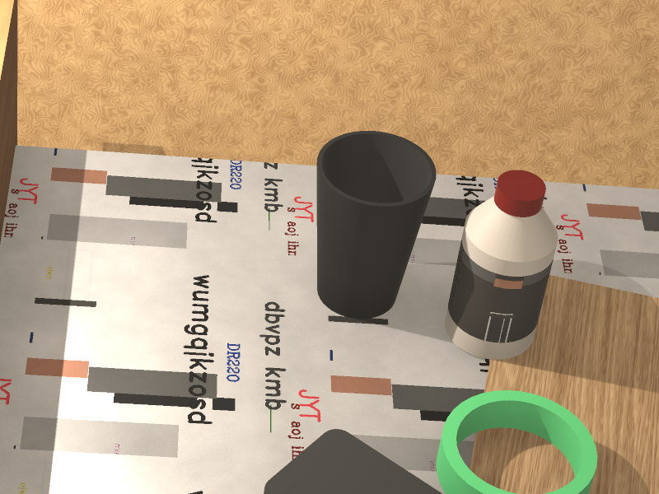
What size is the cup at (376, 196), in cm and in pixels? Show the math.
True size ≈ 12.1 cm
Edge pixels: (376, 131), (376, 316)
Size in pixels = 316 − 131 = 185 px
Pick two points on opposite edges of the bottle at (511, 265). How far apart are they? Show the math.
True size ≈ 5.7 cm
Edge pixels: (458, 254), (548, 274)
Size in pixels = √((548 − 458)² + (274 − 254)²) = 92 px
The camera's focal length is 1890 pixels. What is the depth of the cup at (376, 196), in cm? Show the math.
Distance from the camera = focal length × true size ÷ size in pixels = 1890 × 12.1 ÷ 185 = 123.6 cm
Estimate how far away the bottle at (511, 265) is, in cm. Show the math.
Distance from the camera = focal length × true size ÷ size in pixels = 1890 × 5.7 ÷ 92 = 117.1 cm
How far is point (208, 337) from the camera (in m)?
1.201
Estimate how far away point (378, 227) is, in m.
1.167
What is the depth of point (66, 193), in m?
1.292
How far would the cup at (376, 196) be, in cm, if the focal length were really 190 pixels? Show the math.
Distance from the camera = focal length × true size ÷ size in pixels = 190 × 12.1 ÷ 185 = 12.4 cm
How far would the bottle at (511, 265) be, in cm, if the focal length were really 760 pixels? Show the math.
Distance from the camera = focal length × true size ÷ size in pixels = 760 × 5.7 ÷ 92 = 47.1 cm
